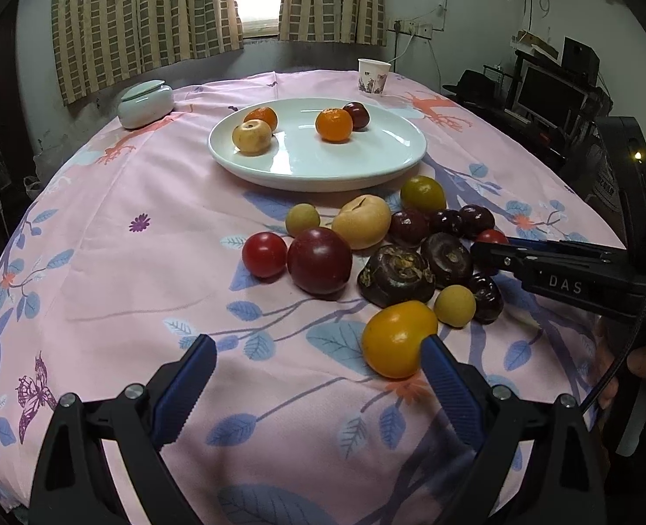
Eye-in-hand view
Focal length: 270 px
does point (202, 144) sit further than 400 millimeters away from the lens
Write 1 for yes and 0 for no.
0
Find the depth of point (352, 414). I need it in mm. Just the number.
115
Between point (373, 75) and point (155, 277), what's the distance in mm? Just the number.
544
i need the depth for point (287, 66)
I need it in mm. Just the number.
971
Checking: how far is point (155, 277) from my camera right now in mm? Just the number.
174
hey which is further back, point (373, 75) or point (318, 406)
point (373, 75)
